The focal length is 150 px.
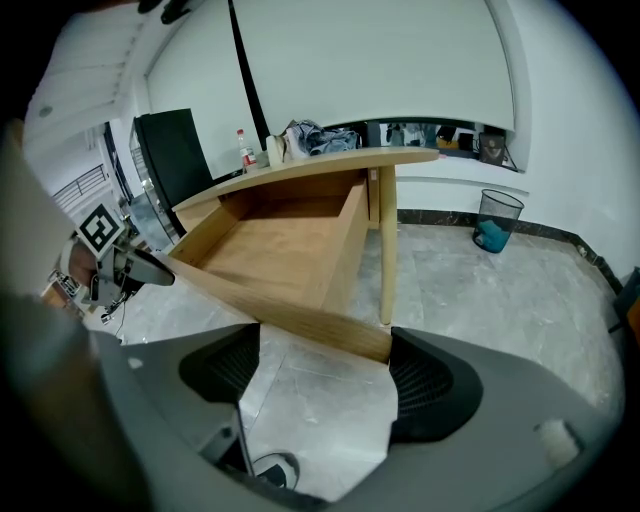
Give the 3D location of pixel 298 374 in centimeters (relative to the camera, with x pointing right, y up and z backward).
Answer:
(-6.4, -34.1, -34.8)

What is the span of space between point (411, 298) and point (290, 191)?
1.655 ft

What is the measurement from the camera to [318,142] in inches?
28.82

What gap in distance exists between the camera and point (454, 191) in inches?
24.17

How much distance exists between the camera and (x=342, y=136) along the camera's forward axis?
2.641ft

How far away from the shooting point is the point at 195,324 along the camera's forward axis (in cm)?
52.0

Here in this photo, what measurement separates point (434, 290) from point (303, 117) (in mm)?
1250

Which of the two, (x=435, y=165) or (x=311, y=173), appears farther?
(x=435, y=165)

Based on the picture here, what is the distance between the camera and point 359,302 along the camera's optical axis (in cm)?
49.5

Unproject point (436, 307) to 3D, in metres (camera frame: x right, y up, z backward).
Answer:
(0.374, -0.182, -0.403)

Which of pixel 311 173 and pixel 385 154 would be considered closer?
pixel 385 154

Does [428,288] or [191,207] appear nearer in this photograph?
[191,207]

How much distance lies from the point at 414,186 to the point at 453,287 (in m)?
0.542

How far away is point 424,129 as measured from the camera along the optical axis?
2.422ft

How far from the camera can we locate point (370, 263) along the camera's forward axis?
0.634 meters

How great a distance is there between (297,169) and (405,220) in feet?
2.774

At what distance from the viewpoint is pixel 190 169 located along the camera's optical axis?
700 mm

